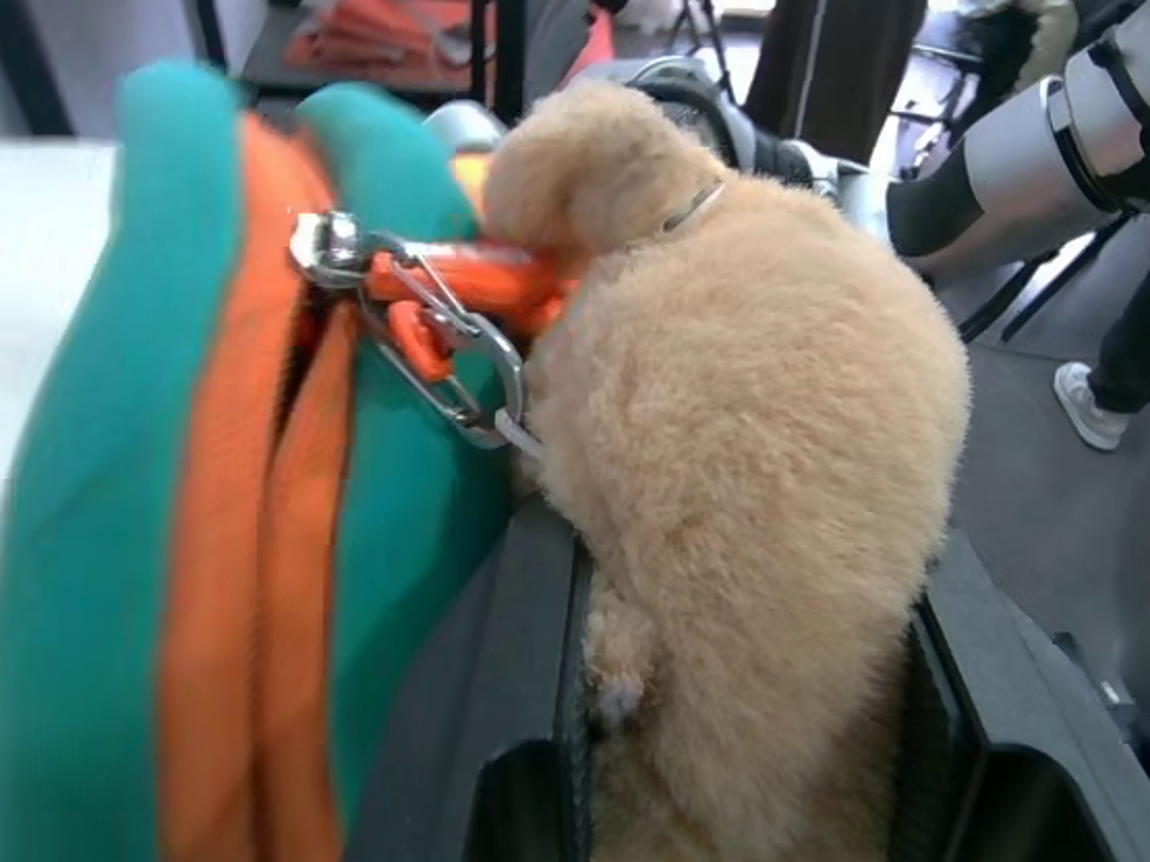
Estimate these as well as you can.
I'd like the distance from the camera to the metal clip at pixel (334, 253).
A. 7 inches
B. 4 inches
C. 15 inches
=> B
